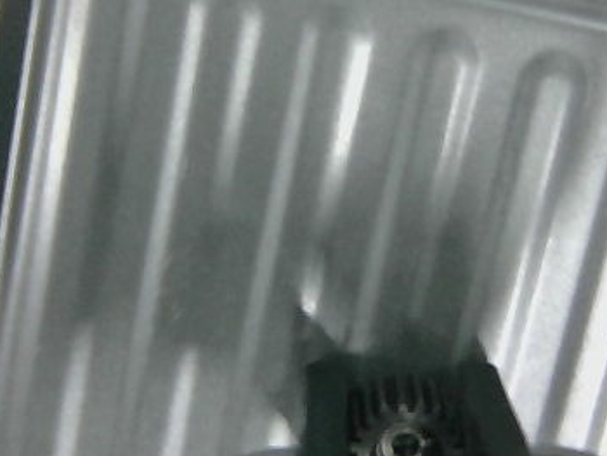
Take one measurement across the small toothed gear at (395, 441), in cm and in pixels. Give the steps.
Real size ≈ 1.7 cm
Edges: (351, 441), (462, 441)
Size in pixels = 462 - 351 = 111 px
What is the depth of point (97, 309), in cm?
15.2
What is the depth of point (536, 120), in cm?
15.0
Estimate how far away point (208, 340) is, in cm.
15.4
